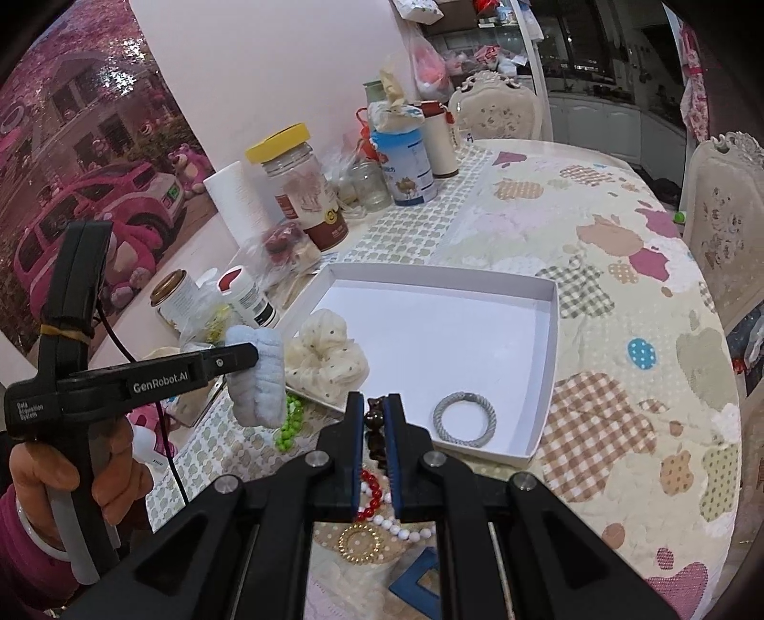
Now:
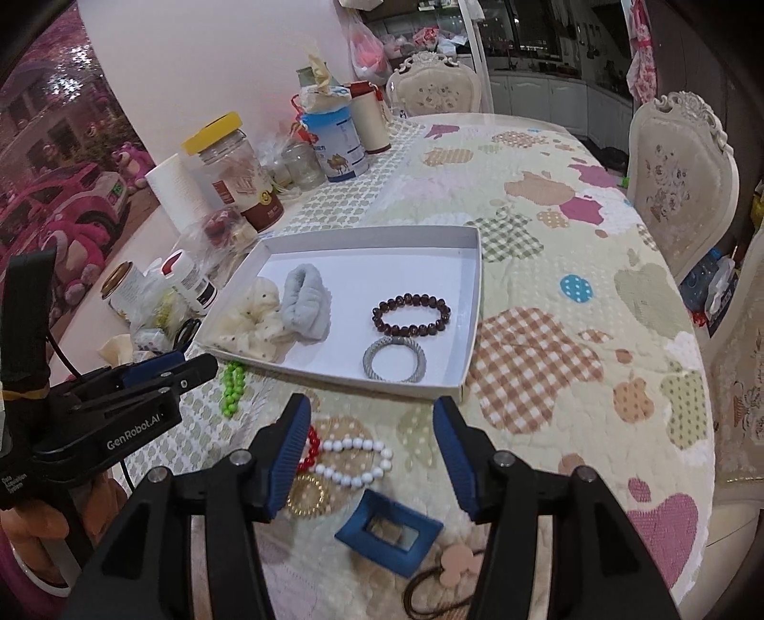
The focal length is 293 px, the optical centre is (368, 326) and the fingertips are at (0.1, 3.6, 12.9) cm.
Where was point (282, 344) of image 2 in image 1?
[347, 385]
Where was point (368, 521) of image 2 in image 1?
[421, 576]
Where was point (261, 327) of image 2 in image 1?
[326, 366]
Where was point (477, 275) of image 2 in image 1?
[552, 332]
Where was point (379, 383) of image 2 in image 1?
[450, 444]
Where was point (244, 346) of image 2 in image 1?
[307, 384]
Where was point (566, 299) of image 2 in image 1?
[631, 365]
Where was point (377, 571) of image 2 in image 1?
[419, 617]
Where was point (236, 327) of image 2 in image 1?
[299, 361]
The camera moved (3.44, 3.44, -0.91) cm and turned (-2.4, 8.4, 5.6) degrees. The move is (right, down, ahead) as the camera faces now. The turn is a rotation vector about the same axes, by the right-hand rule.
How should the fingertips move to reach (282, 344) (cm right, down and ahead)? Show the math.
Same point in image 1: (347, 385)
Lens distortion: small
Corrected for the turn = (347, 385) rotated by (2.4, -8.4, -5.6) degrees = (309, 377)
Shift in y = 377 - 344 = 33 px
Pixels from centre = 377 - 326 = 51 px
Depth = (focal length * move down - pixels from centre * move ahead) / shift = (293 * 3.44 - 51 * (-0.91)) / 33 = (1007.92 - (-46.41)) / 33 = 1054.33 / 33 = 31.9 cm
Right of the camera ≈ -9.6 cm
Down from the camera ≈ 2.0 cm
From the fingertips = (right, down, depth) - fingertips = (-9.6, 2.0, 31.9) - (0.1, 3.6, 12.9) = (-9.7, -1.6, 19.0) cm
Between the fingers? no
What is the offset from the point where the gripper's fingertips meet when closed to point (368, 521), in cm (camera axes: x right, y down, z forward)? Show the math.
Same point in image 1: (421, 576)
Lens distortion: too large to triangulate
Depth ≈ 18.3 cm
Right of the camera ≈ 0.0 cm
Down from the camera ≈ 14.6 cm
From the fingertips = (right, down, depth) - fingertips = (0.0, 14.6, 18.3) - (0.1, 3.6, 12.9) = (-0.1, 11.0, 5.4) cm
Between the fingers? no
